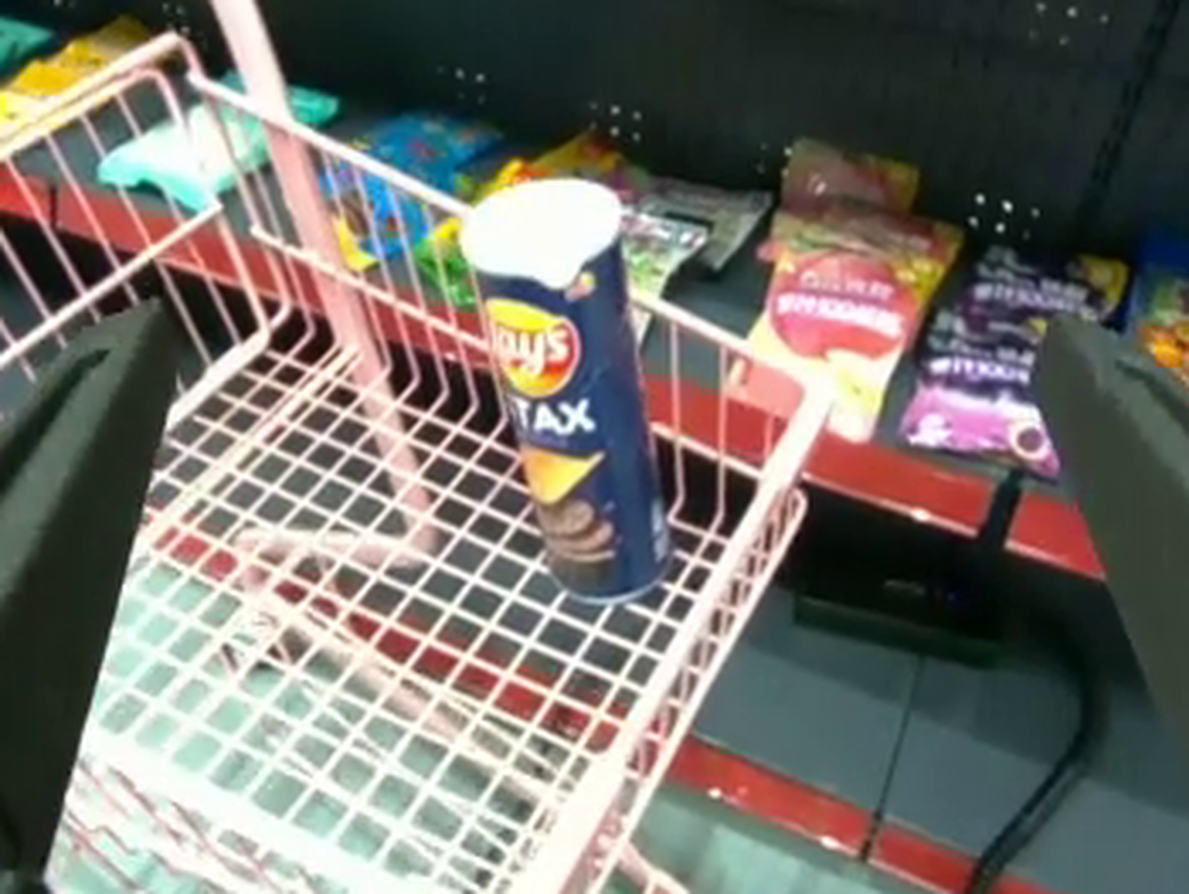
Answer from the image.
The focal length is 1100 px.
### What's the camera depth reading for the can in mm? A rough figure will do. Use a full sentence.
The estimated depth of the can from the camera is 479 mm.

### Please work out how wide the can is. Report lengths in mm. A rough figure will do. Use a full sentence.
Measured across, the can comes to 58 mm.

